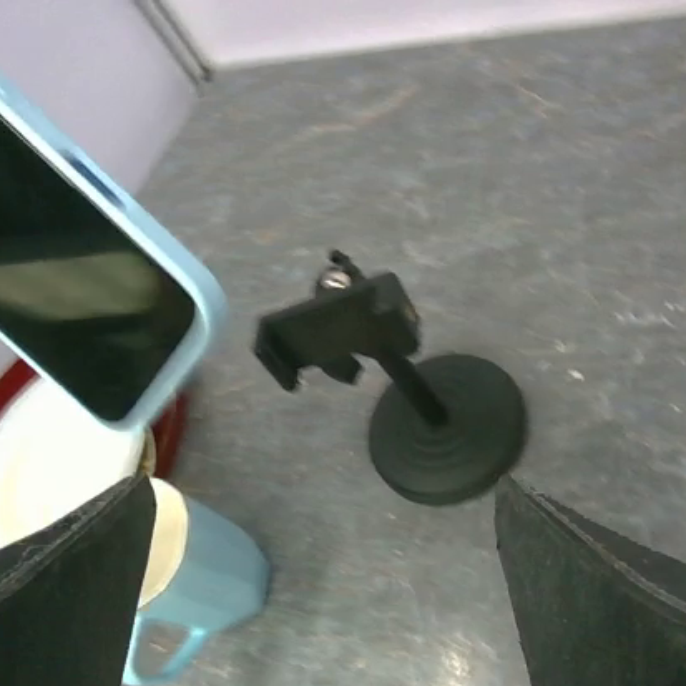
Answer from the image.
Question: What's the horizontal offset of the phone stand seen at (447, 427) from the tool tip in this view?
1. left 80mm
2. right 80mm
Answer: 2. right 80mm

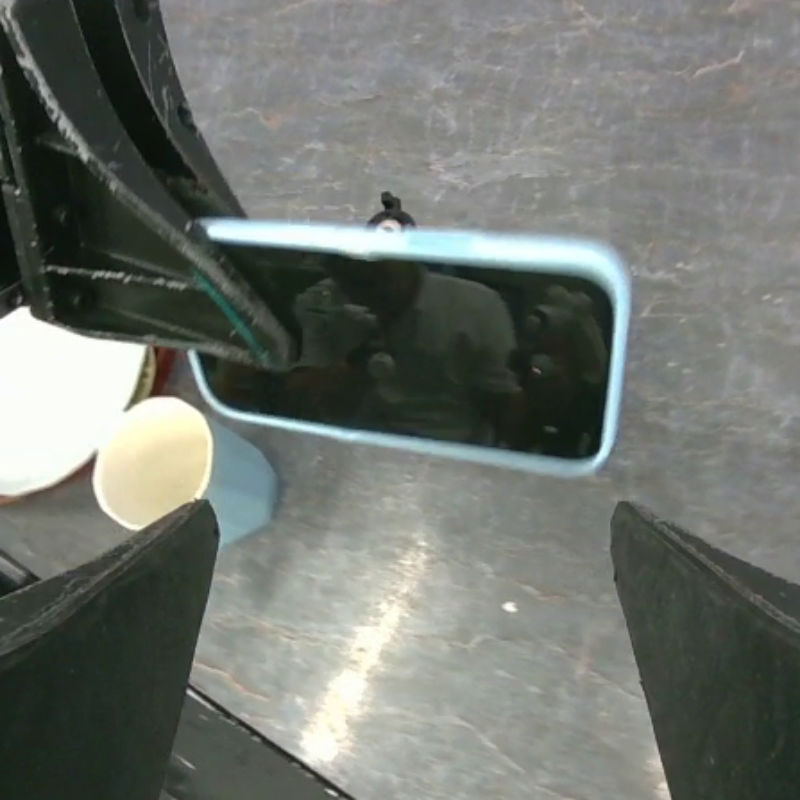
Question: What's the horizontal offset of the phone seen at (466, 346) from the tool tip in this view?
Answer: right 16mm

